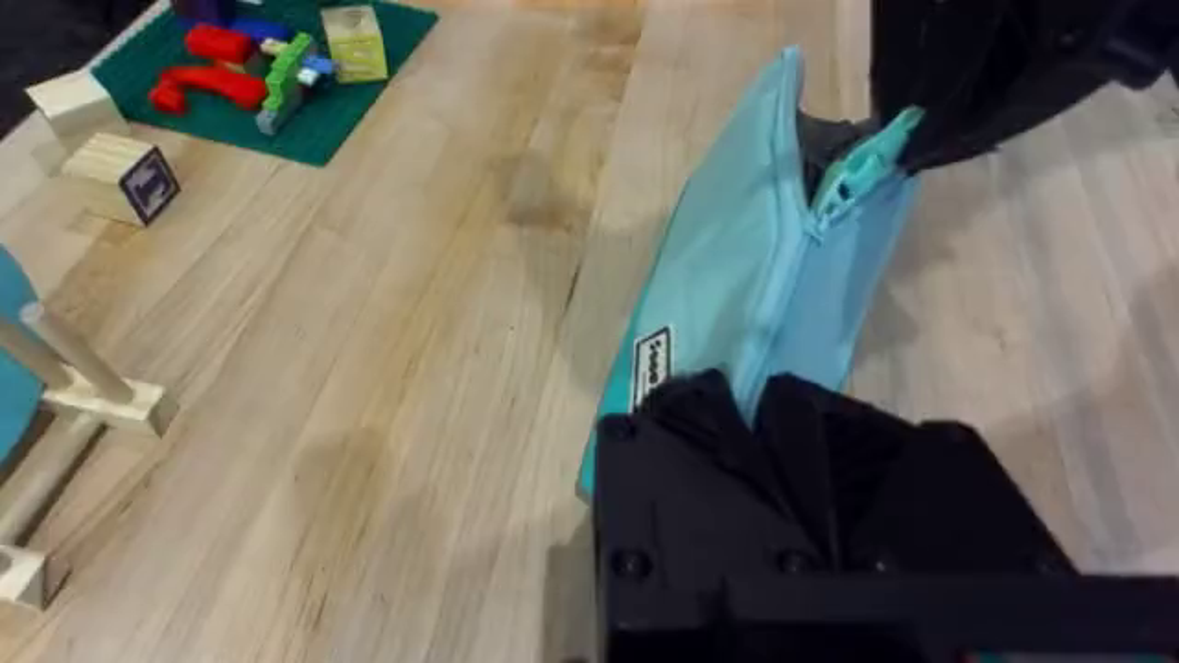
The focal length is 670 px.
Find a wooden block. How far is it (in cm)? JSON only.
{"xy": [116, 172], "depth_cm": 30.9}
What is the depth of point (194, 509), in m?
0.25
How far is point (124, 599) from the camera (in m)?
0.23
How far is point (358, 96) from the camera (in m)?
0.40
